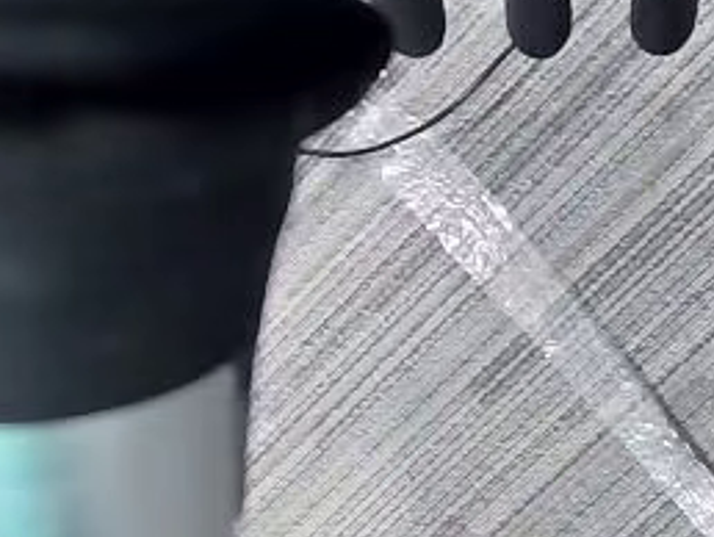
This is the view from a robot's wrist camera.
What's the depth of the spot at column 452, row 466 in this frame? 65.6 cm
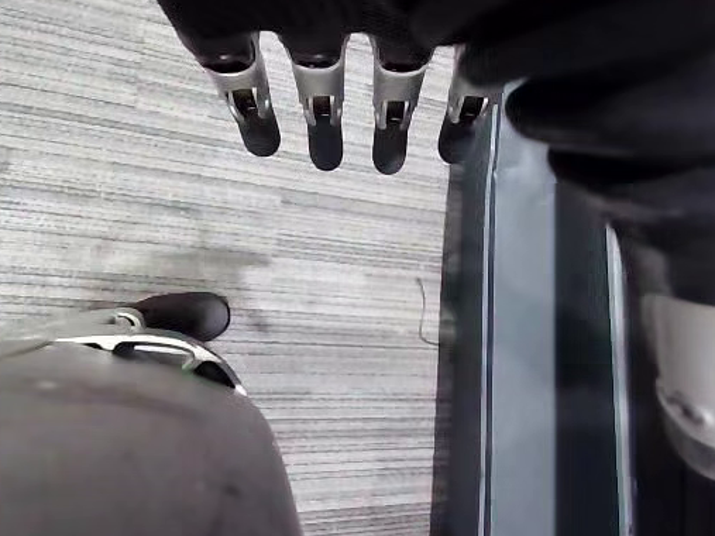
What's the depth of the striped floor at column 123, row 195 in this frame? 54.3 cm
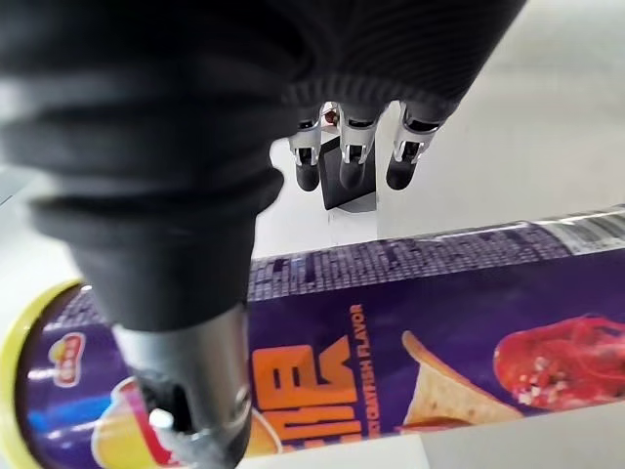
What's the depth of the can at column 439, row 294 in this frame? 8.8 cm
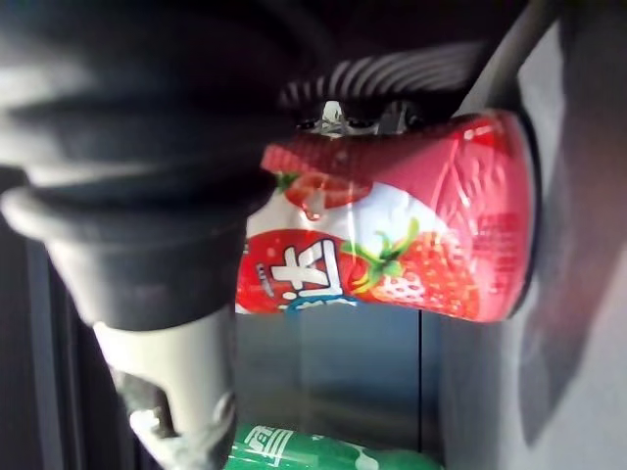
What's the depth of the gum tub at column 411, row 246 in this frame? 8.0 cm
